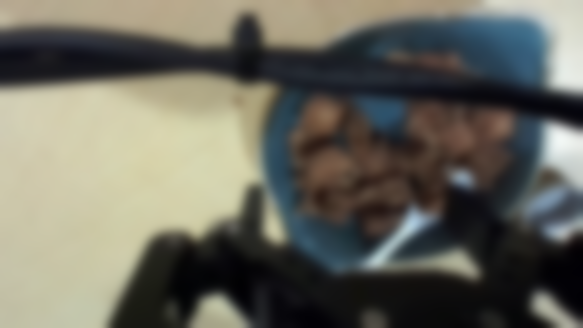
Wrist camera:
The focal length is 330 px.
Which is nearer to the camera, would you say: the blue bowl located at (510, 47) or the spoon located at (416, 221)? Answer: the blue bowl
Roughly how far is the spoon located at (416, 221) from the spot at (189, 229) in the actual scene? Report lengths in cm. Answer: around 20.4cm
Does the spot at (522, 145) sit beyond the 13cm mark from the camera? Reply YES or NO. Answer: YES
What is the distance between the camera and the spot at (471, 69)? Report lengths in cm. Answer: around 21.5cm
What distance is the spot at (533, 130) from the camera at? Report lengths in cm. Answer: around 21.2cm
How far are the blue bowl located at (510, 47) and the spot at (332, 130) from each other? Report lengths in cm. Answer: around 11.3cm
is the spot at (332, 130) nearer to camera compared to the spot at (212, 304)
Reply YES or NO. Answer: YES
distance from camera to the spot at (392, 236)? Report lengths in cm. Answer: around 27.0cm
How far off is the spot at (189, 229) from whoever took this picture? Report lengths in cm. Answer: around 31.9cm
